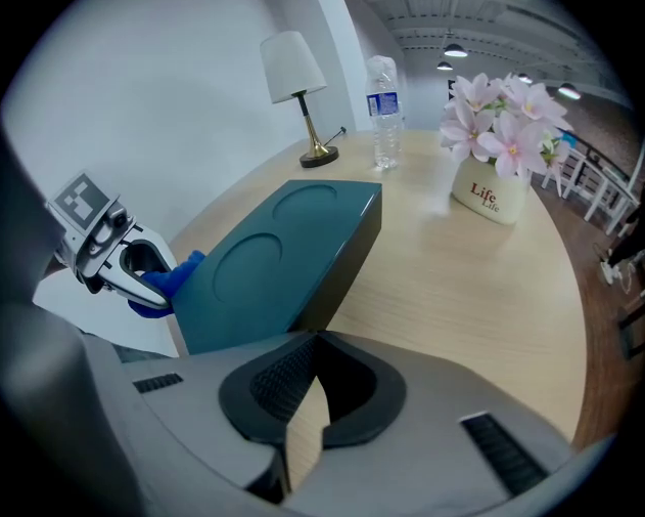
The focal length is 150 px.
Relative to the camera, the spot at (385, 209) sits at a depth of 23.3 cm.
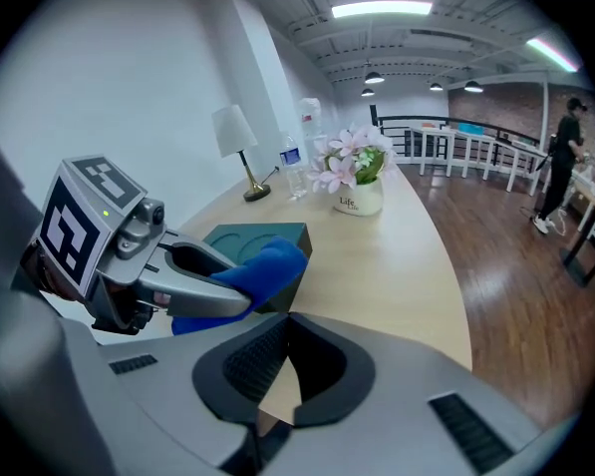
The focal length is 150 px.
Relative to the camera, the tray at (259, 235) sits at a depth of 27.0 cm.
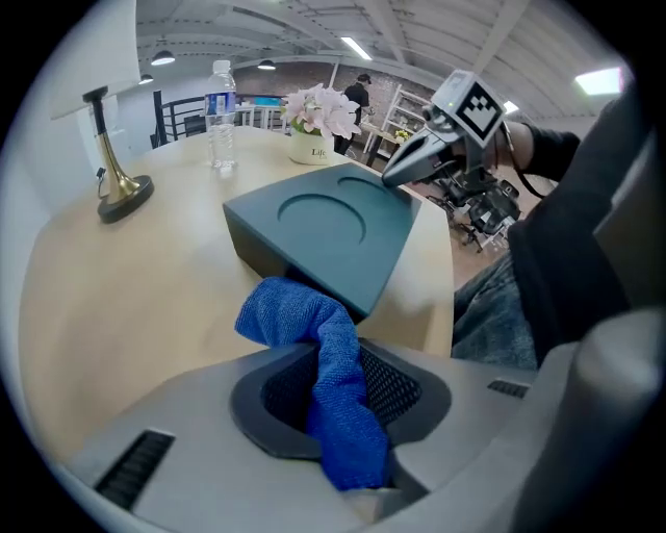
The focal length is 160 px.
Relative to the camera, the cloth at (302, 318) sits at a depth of 10.5 cm.
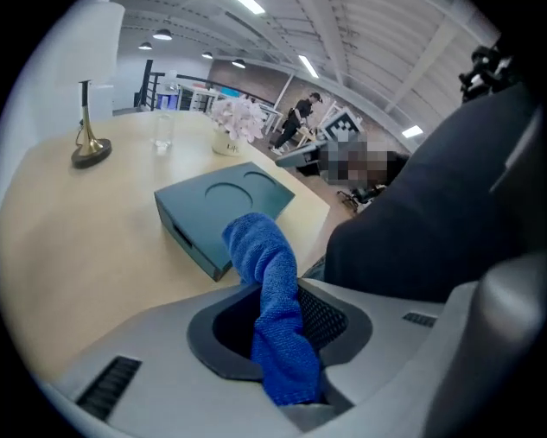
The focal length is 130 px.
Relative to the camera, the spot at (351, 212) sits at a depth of 280.6 cm.
